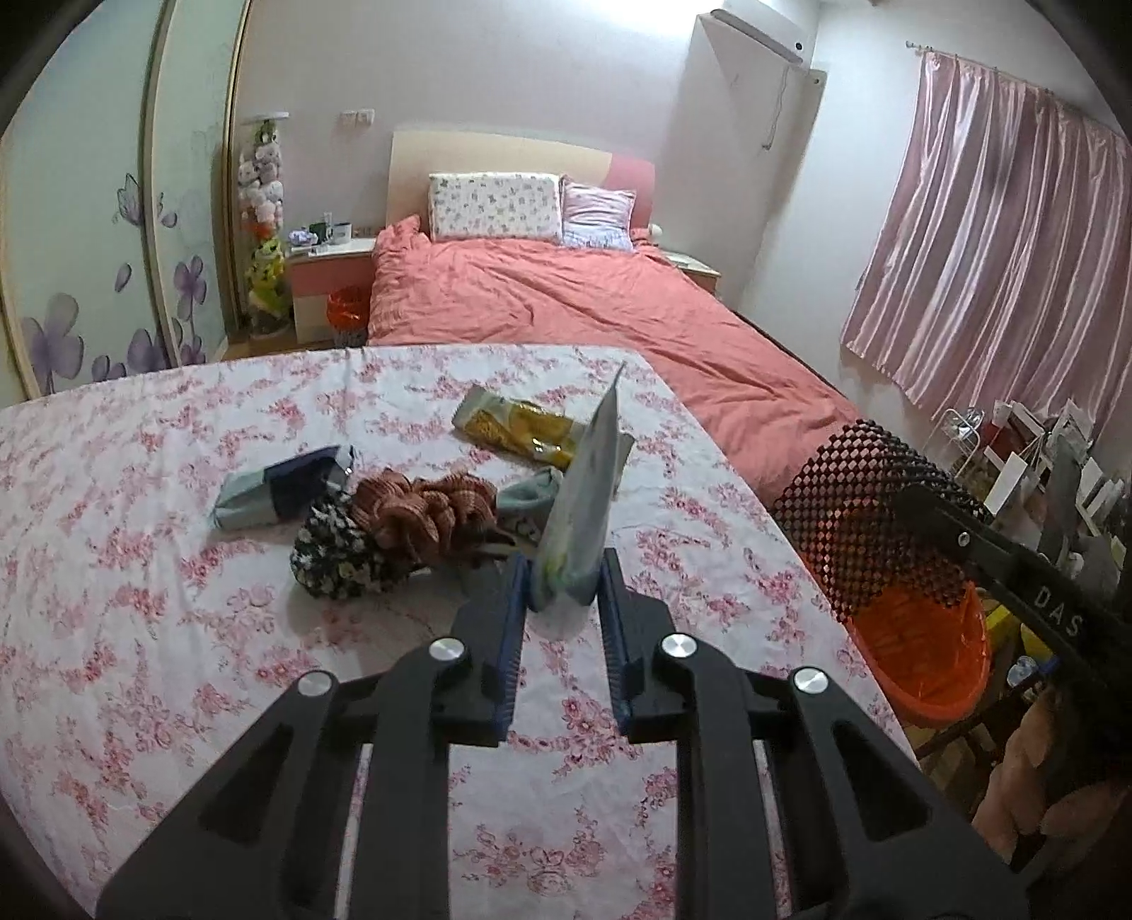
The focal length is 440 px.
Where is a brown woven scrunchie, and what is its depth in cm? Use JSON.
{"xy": [422, 519], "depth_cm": 20.6}
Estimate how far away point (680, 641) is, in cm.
8.0
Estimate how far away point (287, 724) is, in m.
0.053
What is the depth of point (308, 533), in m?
0.217
